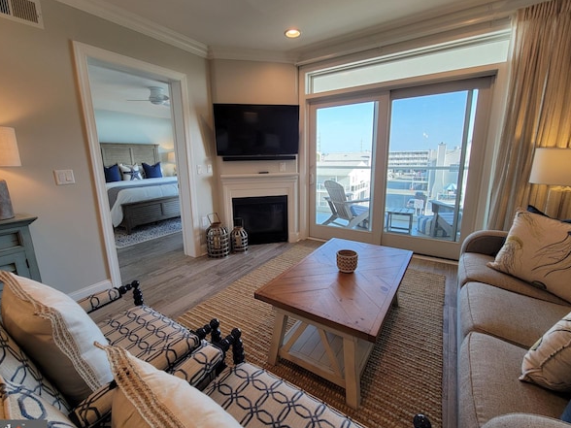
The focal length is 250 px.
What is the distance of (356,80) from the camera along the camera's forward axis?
3.27 m

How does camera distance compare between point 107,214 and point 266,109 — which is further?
point 266,109

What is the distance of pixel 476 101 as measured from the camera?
2661 mm

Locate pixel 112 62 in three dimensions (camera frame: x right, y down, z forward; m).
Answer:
(-1.64, -1.43, 2.35)

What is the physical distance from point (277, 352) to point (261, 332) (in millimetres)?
339

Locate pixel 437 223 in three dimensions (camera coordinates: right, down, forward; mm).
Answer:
(1853, 119, 3115)

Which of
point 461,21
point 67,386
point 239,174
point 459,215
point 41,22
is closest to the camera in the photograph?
point 67,386

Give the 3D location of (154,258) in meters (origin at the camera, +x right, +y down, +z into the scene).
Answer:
(-1.74, 0.59, 3.35)

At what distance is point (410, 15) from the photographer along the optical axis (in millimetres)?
2571

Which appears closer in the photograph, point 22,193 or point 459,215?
point 22,193

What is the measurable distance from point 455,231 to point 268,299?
2.61 metres

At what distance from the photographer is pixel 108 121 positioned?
5.92 m

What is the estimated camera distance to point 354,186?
3538 millimetres

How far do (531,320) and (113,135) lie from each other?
7687mm

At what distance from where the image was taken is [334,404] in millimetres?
1357

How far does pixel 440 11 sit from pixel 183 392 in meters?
3.53

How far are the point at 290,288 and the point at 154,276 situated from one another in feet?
6.49

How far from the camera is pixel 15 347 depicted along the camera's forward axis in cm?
70

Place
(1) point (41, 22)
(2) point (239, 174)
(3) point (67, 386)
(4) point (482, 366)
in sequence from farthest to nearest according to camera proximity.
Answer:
(2) point (239, 174)
(1) point (41, 22)
(4) point (482, 366)
(3) point (67, 386)

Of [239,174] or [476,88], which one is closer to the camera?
[476,88]

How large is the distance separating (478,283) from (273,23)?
2.98 meters

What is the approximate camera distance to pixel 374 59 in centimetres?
305

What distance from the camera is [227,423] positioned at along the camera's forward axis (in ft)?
1.55
